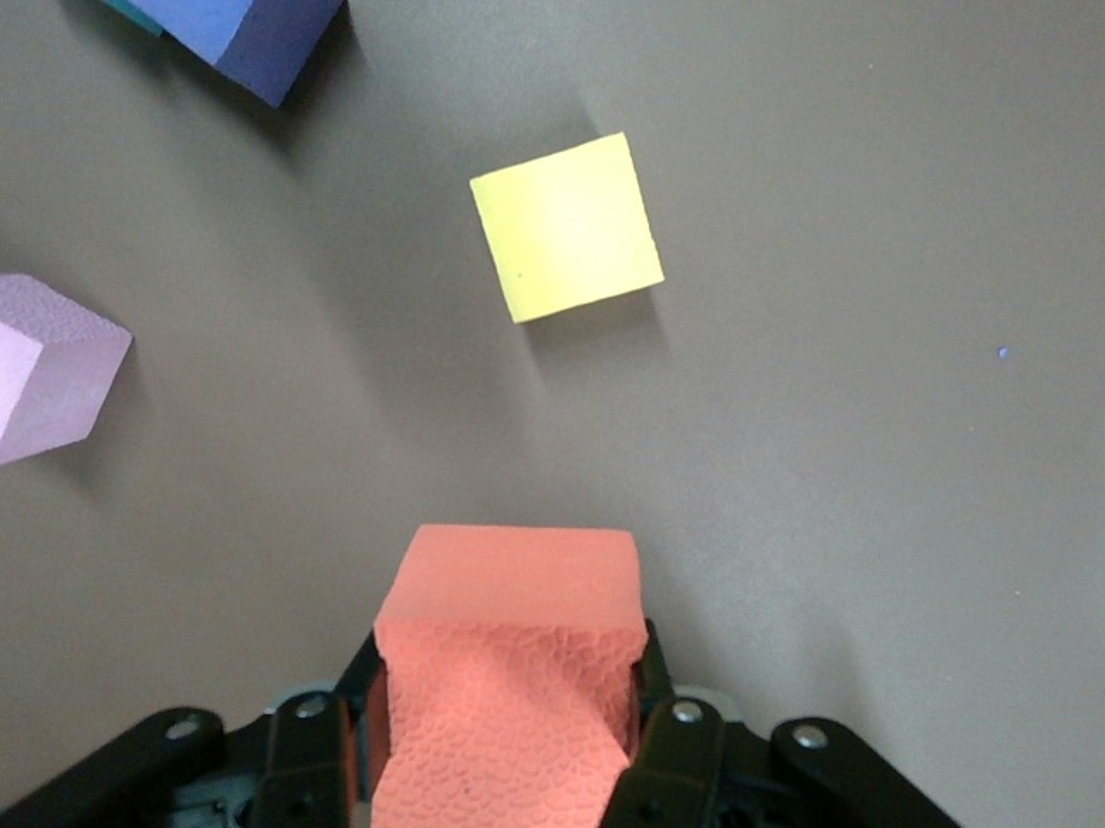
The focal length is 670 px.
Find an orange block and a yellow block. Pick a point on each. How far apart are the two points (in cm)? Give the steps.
Orange block: pixel (506, 666), depth ~ 13.2 cm
Yellow block: pixel (567, 226), depth ~ 26.3 cm
Difference across the image ~ 12.6 cm
Depth difference = 26.3 - 13.2 = 13.1 cm
Distance = sqrt(difference across the image**2 + depth difference**2) = sqrt(12.6**2 + 13.1**2) = 18.2 cm
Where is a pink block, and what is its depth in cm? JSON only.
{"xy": [45, 363], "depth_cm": 28.6}
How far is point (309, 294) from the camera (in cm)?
32.9
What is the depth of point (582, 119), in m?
0.311
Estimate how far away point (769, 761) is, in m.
0.109
